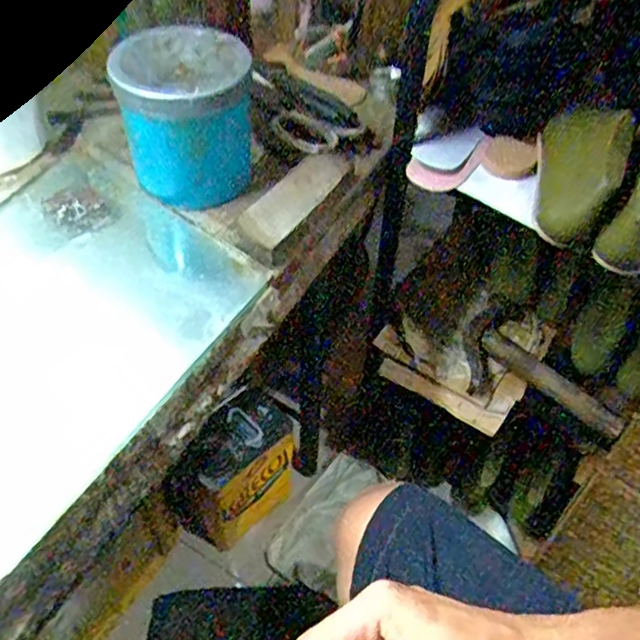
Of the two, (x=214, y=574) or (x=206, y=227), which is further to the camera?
(x=214, y=574)

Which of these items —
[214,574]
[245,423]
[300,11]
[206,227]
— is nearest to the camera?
[206,227]

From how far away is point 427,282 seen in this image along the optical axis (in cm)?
85.5

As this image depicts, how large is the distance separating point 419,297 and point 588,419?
0.270 m

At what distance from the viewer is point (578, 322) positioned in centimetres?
83.0

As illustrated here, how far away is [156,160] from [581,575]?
2.562 ft

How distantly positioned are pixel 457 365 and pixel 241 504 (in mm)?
417

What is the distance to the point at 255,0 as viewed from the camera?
76.5cm

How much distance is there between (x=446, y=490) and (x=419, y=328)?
0.341m

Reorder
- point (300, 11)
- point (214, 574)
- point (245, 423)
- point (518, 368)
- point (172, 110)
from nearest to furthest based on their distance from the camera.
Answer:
point (172, 110), point (300, 11), point (518, 368), point (245, 423), point (214, 574)

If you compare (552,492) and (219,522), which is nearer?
(552,492)

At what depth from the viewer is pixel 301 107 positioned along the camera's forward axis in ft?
2.190

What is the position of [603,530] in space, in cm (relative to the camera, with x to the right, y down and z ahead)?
(38.5, 28.6, 83.6)

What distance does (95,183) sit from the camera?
1.975 feet

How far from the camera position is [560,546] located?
872 mm

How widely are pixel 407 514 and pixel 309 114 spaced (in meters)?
0.424

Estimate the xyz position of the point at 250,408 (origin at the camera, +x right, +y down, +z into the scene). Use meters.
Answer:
(-0.103, 0.132, 0.918)

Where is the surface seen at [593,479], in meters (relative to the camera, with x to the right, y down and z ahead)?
(0.365, 0.212, 0.823)

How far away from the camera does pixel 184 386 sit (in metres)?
0.475

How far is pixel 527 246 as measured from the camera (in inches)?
30.50

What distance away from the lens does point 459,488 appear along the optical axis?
1.030 meters

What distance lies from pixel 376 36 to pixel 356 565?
583mm
